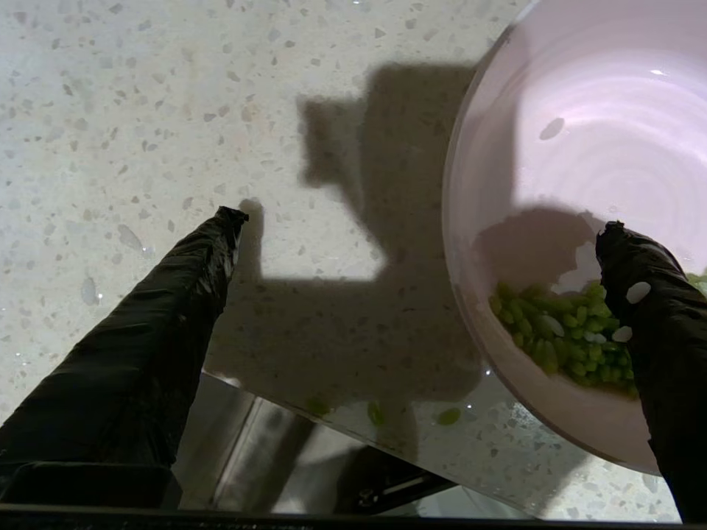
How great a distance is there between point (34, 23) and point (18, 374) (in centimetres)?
12.0

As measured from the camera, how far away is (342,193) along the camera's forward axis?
167 millimetres

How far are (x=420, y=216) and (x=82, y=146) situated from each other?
0.118 m

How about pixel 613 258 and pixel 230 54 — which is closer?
pixel 613 258

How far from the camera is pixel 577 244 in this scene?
0.539 feet

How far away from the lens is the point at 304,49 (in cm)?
16.6

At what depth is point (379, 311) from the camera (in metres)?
0.168

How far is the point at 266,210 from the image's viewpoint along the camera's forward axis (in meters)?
0.167

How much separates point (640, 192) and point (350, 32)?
11.4cm

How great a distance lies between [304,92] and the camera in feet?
0.546

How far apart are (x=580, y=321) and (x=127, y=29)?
182 mm

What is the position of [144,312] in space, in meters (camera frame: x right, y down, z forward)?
(-0.042, 0.010, 0.098)

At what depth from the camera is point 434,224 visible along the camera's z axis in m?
0.167

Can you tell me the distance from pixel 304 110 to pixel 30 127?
9.3 centimetres

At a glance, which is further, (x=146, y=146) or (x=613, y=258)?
(x=146, y=146)

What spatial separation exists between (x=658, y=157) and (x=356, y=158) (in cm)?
10.1

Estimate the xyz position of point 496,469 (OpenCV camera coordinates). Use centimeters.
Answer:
(5.1, 7.3, 16.9)

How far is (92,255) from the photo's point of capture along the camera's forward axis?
16.7 centimetres

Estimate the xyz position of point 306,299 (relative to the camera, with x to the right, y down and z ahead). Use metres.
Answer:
(-0.016, 0.012, 0.168)

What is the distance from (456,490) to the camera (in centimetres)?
17.0
